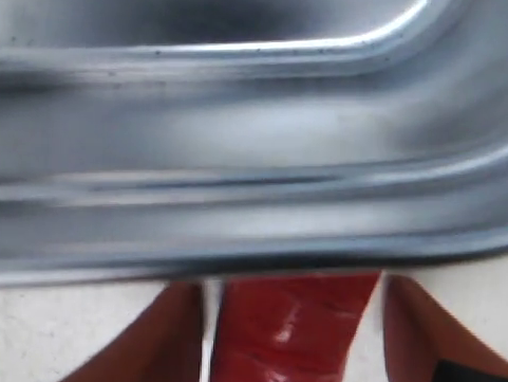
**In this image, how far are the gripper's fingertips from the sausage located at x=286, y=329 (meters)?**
0.030

